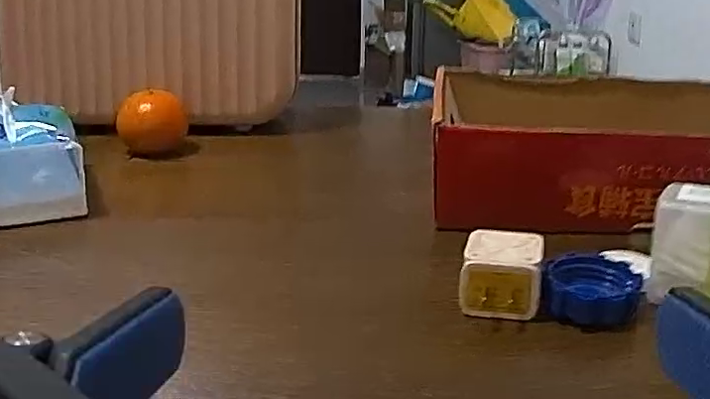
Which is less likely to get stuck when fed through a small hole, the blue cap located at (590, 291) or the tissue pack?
the blue cap

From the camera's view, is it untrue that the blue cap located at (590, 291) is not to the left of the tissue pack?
no

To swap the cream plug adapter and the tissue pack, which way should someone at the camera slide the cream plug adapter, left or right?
left

